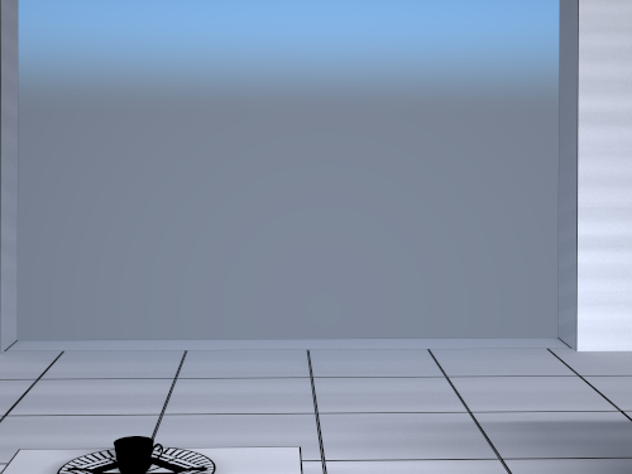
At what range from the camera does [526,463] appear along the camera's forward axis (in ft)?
12.6

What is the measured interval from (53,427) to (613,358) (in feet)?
8.89

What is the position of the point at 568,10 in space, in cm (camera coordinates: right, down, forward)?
(130, -116, 562)

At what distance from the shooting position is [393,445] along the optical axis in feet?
13.2

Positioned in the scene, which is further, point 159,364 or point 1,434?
point 159,364

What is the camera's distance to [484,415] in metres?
4.43

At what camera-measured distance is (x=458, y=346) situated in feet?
18.8

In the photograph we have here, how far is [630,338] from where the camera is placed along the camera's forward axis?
562 cm

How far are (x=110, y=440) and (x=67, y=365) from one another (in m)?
1.27

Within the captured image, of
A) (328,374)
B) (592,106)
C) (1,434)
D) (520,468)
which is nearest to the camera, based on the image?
(520,468)

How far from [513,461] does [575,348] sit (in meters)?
1.91

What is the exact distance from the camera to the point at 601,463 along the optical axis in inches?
151

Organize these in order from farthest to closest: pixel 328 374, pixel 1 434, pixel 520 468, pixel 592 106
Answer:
pixel 592 106 > pixel 328 374 > pixel 1 434 > pixel 520 468

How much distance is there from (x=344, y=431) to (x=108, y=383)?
125 centimetres

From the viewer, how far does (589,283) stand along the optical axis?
5.59m

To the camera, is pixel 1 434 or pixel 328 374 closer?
pixel 1 434

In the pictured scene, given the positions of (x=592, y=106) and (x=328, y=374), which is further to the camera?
(x=592, y=106)

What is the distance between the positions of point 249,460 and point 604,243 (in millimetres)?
3440

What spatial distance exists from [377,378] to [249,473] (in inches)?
103

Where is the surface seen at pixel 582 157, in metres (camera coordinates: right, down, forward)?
(1.32, -0.40, 5.52)

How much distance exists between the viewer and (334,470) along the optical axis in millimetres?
3747

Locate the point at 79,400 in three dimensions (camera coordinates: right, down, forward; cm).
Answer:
(-97, 66, 465)

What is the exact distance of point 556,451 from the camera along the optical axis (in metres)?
3.96
